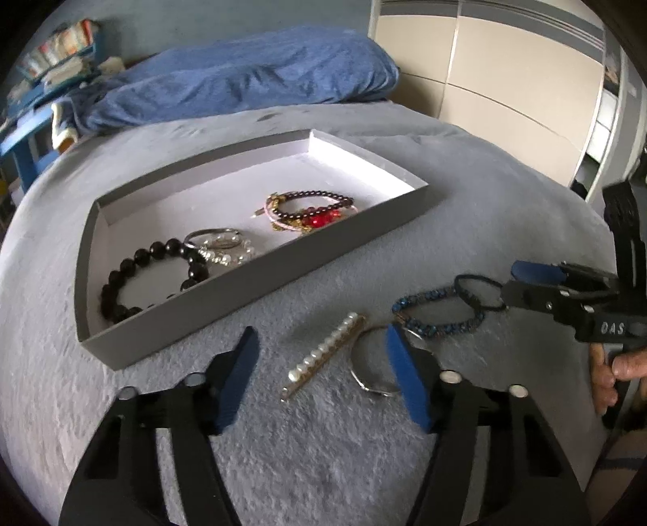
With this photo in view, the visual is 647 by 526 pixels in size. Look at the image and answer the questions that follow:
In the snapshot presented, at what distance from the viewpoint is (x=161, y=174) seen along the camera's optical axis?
0.215m

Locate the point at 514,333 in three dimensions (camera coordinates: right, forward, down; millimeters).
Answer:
(143, 142, 49)

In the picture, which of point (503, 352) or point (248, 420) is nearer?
point (248, 420)

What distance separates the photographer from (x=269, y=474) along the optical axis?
3.25 inches

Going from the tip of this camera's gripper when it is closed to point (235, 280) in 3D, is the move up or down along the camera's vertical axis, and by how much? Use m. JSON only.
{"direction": "up", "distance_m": 0.028}

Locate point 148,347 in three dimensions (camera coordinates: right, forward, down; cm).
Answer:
(-9.9, 11.0, 4.5)

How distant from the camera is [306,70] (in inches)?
28.50

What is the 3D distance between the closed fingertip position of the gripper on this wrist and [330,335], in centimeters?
1.0

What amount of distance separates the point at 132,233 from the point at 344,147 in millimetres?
257

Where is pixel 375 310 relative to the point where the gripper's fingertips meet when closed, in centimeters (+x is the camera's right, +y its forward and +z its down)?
(3.3, 2.4, -0.8)

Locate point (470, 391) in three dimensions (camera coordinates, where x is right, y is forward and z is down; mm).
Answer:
(48, 64, 40)

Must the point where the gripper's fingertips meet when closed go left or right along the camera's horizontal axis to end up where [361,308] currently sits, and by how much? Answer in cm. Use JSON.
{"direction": "right", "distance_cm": 2.4}

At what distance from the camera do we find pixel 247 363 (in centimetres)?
9.5

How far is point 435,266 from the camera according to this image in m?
0.187

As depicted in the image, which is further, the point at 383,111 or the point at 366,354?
the point at 383,111

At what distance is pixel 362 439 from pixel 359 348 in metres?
0.052

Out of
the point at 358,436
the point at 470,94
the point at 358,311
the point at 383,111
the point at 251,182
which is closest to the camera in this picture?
the point at 358,436

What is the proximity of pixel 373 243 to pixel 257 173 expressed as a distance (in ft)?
0.544

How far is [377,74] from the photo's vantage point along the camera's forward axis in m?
0.736

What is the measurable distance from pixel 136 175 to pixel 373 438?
42.8 centimetres

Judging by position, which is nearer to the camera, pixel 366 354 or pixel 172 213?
pixel 366 354

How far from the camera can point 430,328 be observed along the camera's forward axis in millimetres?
141

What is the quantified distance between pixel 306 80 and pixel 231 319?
0.936 metres

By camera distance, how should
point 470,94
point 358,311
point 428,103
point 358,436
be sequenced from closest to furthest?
point 358,436 → point 358,311 → point 470,94 → point 428,103

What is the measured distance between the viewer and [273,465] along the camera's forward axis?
0.086 m

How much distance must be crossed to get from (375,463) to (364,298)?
101 millimetres

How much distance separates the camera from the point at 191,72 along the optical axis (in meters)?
0.590
